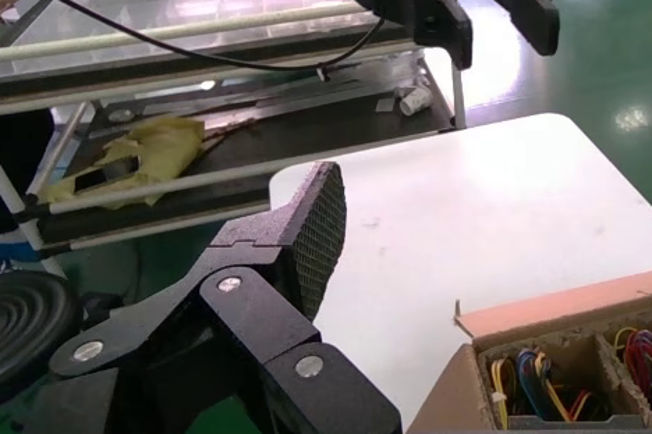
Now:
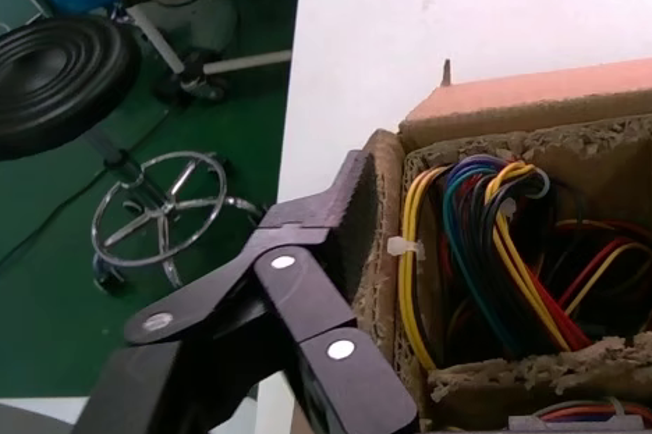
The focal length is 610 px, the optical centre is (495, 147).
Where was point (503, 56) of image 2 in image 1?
[450, 287]
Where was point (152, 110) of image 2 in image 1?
hidden
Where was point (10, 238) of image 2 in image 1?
out of view
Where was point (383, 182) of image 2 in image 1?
[477, 370]
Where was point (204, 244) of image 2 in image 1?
out of view
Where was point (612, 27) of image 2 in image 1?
[526, 259]
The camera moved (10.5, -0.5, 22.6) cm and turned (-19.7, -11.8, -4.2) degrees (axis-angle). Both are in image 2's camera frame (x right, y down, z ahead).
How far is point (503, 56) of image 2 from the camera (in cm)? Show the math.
Same point in image 1: (450, 287)
Lens distortion: small
With the camera's turn undone = (450, 287) rotated by (19.7, 11.8, 4.2) degrees = (575, 75)
Shift in x = 575 - 503 = 72 px
Pixels from centre = 575 - 495 = 80 px
Depth = (focal length * move right - pixels from centre * move ahead) / shift = (610 * 10.5 - 80 * 22.6) / 72 = (6405 - 1808) / 72 = 4597 / 72 = 63.8 cm
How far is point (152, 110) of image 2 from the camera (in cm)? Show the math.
Same point in image 1: hidden, so can't triangulate
Depth by eye ~ 185.5 cm
